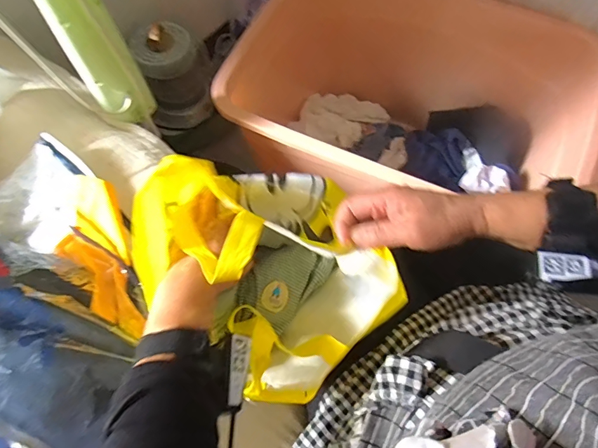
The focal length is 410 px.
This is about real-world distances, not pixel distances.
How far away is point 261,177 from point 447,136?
72.4 centimetres

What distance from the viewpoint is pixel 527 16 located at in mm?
928

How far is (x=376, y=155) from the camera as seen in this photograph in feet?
3.707

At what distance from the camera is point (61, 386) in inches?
16.31

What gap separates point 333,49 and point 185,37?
41.8 centimetres

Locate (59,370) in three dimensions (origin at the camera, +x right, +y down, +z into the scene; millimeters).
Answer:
(-245, 149, 421)

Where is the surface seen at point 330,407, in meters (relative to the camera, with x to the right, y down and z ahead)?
(0.033, 0.193, 0.434)

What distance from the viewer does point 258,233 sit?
35.6 centimetres

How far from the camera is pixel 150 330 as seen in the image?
35.8 cm

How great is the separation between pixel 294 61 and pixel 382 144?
1.296 ft

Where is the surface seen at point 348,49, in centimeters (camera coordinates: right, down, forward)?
(14.3, -50.3, 118.5)

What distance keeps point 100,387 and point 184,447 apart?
0.584ft

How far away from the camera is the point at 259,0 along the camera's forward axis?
51.02 inches

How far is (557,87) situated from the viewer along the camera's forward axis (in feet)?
3.203

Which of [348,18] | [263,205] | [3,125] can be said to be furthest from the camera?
[348,18]

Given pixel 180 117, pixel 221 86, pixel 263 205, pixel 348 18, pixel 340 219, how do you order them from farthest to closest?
pixel 180 117, pixel 348 18, pixel 221 86, pixel 263 205, pixel 340 219

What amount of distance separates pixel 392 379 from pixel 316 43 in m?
1.093

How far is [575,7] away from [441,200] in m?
0.882

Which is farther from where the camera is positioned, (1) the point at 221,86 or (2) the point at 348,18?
(2) the point at 348,18

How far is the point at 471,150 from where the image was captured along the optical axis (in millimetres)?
1052

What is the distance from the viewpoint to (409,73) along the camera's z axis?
1.176 metres

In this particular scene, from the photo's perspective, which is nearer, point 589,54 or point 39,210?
point 39,210

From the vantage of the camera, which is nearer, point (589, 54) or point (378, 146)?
point (589, 54)
